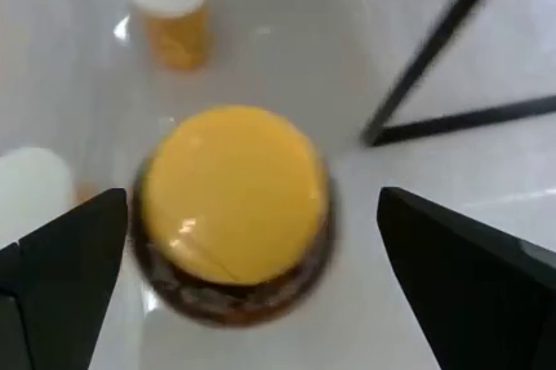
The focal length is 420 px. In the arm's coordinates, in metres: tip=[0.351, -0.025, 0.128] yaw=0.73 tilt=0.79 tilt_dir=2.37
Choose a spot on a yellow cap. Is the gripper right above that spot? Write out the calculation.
Yellow cap: at (232, 209)
Where the gripper would land: (262, 215)
Gap right in the picture ≈ -0.008 m
Gap up in the picture ≈ 0.002 m
Picture right, in the arm's axes = (cos(yaw), sin(yaw)) = (cos(0.73), sin(0.73)) = (0.745, 0.667)
Picture up, in the arm's axes = (-sin(yaw), cos(yaw)) = (-0.667, 0.745)
Move = gap right × picture right + gap up × picture up = -0.008 × (0.745, 0.667) + 0.002 × (-0.667, 0.745) = (-0.007, -0.004) m
Target = tip + move = (0.351, -0.025) + (-0.007, -0.004) = (0.344, -0.029) m
Length of the move = √((-0.007)² + (-0.004)²) = 0.008 m
Lined up (within 0.02 m)? 0.008 < 0.02, so yes
